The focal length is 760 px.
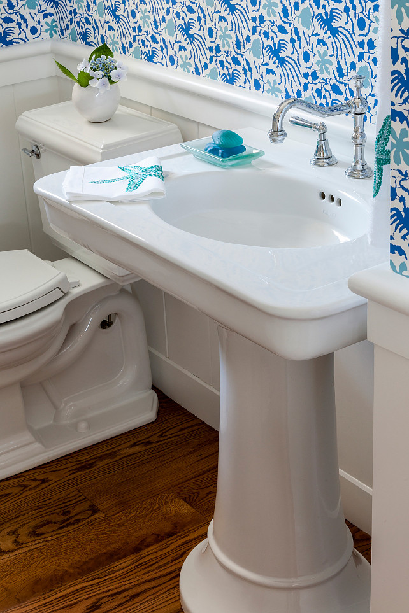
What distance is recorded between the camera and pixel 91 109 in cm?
193

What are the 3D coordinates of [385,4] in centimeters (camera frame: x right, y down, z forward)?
(24, -41, 102)

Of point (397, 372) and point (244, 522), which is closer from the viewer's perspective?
point (397, 372)

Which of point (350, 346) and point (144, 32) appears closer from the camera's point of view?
point (350, 346)

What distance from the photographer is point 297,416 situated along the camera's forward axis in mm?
1257

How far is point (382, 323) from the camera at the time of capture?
896 mm

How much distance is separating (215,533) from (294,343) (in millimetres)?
663

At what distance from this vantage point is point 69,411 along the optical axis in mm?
2094

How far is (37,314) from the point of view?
184 centimetres

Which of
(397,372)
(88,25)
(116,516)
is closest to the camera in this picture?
(397,372)

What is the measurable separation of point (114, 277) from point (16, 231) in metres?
0.69

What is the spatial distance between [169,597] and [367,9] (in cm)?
119

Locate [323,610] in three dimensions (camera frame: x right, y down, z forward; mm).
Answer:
(213, 543, 1347)

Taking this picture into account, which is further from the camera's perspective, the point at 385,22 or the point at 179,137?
the point at 179,137

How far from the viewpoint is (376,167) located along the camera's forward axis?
3.37 feet

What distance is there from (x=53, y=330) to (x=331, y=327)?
1080 mm

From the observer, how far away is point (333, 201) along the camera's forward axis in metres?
1.30

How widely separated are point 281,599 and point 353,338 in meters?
0.62

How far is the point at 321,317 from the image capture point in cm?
92

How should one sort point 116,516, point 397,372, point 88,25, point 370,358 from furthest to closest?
point 88,25 > point 116,516 > point 370,358 > point 397,372

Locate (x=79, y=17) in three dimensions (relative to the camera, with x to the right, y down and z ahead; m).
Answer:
(-0.37, -0.86, 2.24)

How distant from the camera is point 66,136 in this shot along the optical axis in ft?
6.32

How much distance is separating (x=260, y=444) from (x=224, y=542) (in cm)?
25
